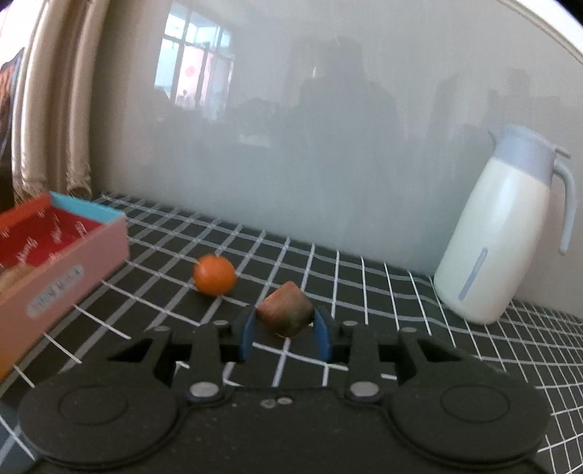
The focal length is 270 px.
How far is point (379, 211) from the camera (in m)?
0.39
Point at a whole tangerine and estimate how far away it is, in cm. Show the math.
Pixel: (215, 279)
Endpoints: (208, 254), (219, 295)
Size in the image = √((219 - 208)² + (295 - 254)²) = 42 px
Actual size ≈ 4.1 cm
Distance from the camera = focal length × actual size / size in the image = 270 × 4.1 / 42 = 26.4 cm
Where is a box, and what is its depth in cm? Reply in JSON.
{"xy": [79, 252], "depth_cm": 19.0}
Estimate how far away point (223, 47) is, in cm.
32.9
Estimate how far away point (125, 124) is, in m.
0.41
